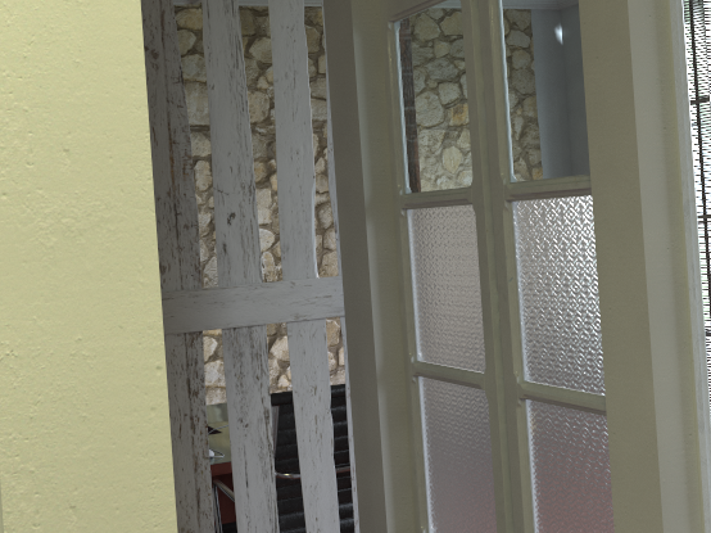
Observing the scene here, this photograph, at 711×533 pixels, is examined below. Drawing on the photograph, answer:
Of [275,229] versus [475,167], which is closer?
[475,167]

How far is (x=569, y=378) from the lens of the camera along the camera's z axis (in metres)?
2.34

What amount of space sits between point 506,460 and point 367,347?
1.83ft

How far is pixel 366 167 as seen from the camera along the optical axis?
2.94m

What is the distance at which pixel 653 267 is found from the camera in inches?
76.5

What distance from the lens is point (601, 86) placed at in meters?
2.00

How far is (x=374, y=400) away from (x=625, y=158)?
123cm

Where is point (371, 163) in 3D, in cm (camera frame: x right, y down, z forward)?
(4, -27, 294)

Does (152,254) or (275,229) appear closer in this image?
(152,254)

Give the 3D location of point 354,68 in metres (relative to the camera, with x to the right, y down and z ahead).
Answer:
(0.00, -0.51, 2.92)

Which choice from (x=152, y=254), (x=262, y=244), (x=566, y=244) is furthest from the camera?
(x=262, y=244)

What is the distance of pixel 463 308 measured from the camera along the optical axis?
2705 mm

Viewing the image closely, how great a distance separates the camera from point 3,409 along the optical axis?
642 millimetres

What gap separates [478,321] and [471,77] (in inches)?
22.1

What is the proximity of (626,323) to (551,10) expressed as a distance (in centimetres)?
68

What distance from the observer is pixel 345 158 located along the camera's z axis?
302cm

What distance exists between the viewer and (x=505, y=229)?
2.49 metres

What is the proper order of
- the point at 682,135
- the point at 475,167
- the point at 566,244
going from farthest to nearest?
1. the point at 475,167
2. the point at 566,244
3. the point at 682,135

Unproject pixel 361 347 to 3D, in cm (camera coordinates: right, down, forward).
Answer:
(1, 21, 303)

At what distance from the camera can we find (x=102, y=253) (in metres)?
0.66

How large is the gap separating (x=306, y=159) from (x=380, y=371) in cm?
72

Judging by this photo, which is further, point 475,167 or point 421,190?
point 421,190

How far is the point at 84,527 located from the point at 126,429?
0.06m
